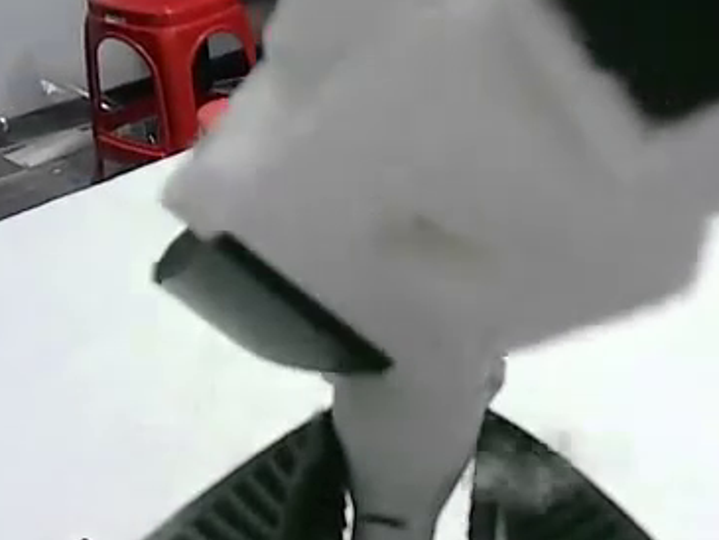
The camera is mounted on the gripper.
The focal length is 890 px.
Q: How far is the spot at pixel (x=105, y=160) away from the spot at pixel (x=641, y=440)? (in mm)
A: 1846 mm
Q: How far do you reckon the spot at pixel (x=716, y=52) is from the spot at pixel (x=619, y=379)? (in mm)
A: 290 mm
Q: Straight-line distance, the spot at pixel (x=2, y=107) to the spot at pixel (x=394, y=357)? (in mm)
A: 2216 mm
